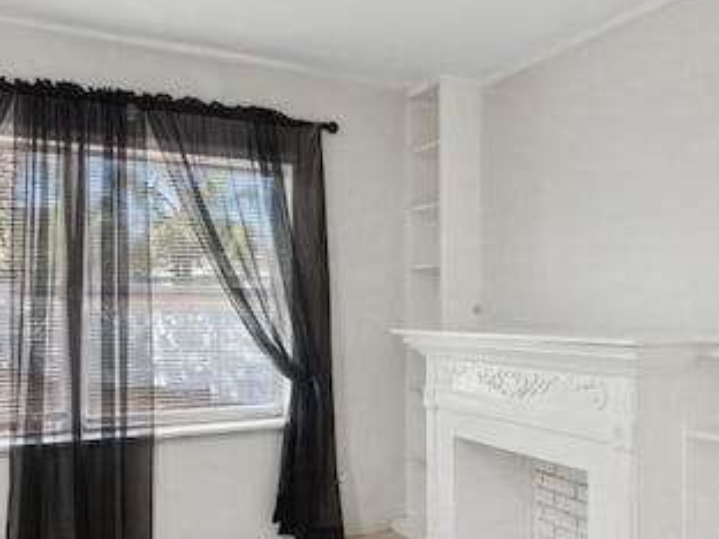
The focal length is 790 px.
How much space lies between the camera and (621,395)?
242 centimetres

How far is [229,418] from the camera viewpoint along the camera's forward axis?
3801 mm

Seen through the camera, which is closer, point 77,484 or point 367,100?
point 77,484

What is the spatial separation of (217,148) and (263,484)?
5.29ft

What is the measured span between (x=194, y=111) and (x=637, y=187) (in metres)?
1.98

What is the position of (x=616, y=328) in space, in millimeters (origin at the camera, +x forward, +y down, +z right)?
(3056, 235, 1026)

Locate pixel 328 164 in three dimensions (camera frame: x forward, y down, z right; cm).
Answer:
(405, -53, -15)

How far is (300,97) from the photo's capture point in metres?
4.01

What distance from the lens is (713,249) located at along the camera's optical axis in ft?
8.74

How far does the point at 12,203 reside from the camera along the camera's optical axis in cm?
333

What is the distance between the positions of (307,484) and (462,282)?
4.07ft

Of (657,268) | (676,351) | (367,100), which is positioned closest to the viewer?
(676,351)

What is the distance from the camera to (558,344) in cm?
263

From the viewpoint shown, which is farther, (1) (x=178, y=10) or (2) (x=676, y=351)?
(1) (x=178, y=10)

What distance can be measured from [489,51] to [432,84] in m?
0.52

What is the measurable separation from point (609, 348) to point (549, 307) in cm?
106

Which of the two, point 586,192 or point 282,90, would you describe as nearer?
point 586,192

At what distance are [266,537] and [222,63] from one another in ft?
7.49

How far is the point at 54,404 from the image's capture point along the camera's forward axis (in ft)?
11.0

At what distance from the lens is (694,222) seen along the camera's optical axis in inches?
108

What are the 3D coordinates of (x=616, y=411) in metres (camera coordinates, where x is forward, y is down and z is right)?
(2.43, 0.45, 0.82)

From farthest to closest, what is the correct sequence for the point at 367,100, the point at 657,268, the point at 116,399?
the point at 367,100, the point at 116,399, the point at 657,268

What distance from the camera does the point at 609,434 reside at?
246 centimetres
